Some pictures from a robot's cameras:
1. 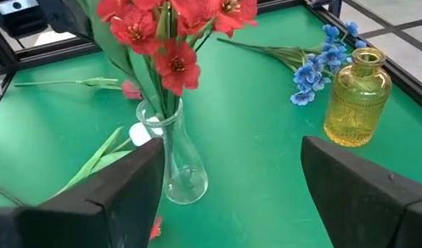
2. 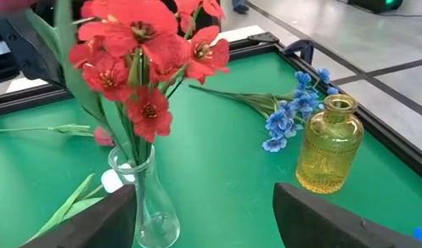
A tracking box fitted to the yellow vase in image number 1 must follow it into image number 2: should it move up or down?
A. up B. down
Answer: B.
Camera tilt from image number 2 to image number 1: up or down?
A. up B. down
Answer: B.
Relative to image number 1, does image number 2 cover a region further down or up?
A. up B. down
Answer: A.
